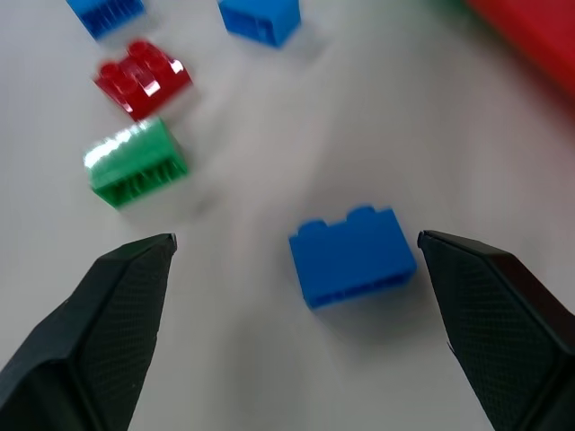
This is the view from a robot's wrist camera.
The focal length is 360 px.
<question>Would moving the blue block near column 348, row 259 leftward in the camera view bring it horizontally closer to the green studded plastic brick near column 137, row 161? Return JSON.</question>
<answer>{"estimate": "yes"}</answer>
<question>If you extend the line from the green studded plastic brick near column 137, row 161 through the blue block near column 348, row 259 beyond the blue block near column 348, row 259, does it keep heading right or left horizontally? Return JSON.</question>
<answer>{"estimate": "right"}</answer>
